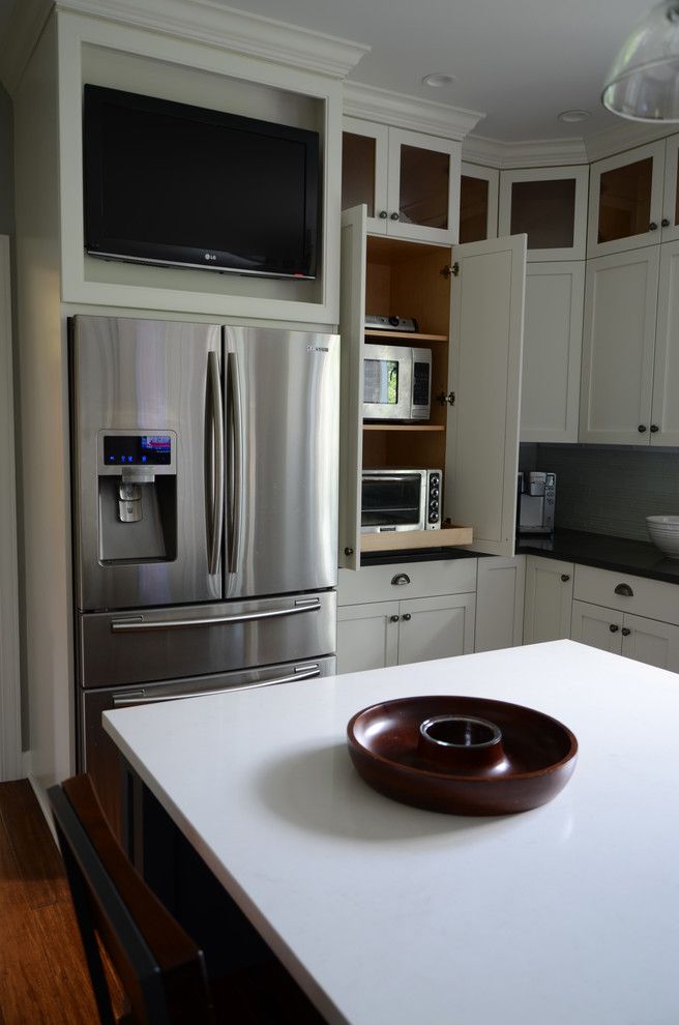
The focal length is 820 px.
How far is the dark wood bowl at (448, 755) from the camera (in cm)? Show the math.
Opposite edges: (347, 750), (578, 750)
True size ≈ 33.7 cm
Apparent size = 578 − 347 = 231 px
Distance = focal length × true size / apparent size = 820 × 33.7 / 231 = 119.6 cm
